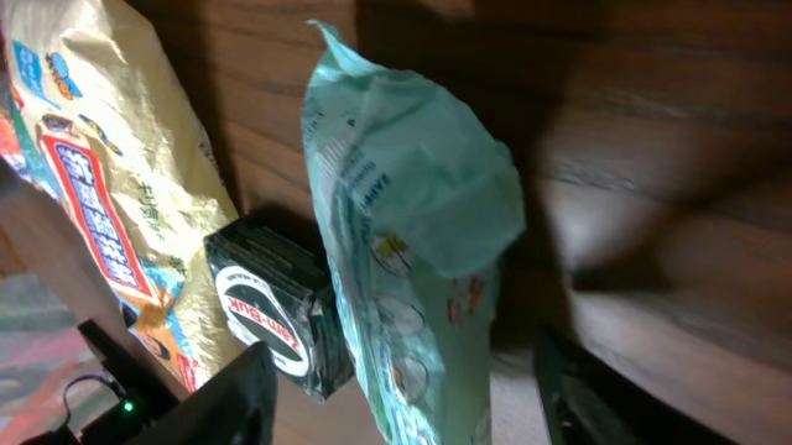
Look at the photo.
how far should the hand go to the side and up or down to be in front of the teal packet
Measure in cm.
Answer:
0.4 centimeters to the right / 4.8 centimeters up
What's the range from the camera to the teal packet (cm)?
Answer:
approximately 7.4 centimeters
